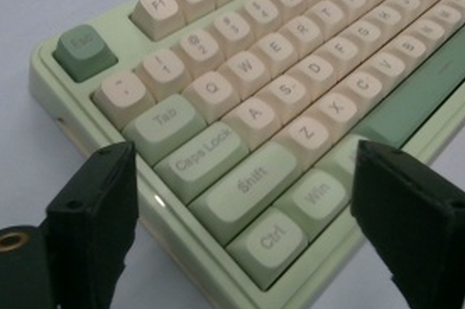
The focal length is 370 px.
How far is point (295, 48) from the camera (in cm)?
16.6
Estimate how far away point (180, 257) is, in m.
0.130
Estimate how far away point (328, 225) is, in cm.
12.8
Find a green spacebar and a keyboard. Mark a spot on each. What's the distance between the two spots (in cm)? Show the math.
Green spacebar: at (396, 117), depth: about 14.9 cm
Keyboard: at (318, 46), depth: about 17.1 cm
Difference in the image plane: about 4.3 cm
Depth difference = 17.1 - 14.9 = 2.2 cm
Total distance = sqrt(difference in the image plane^2 + depth difference^2) = sqrt(4.3^2 + 2.2^2) = 4.8 cm
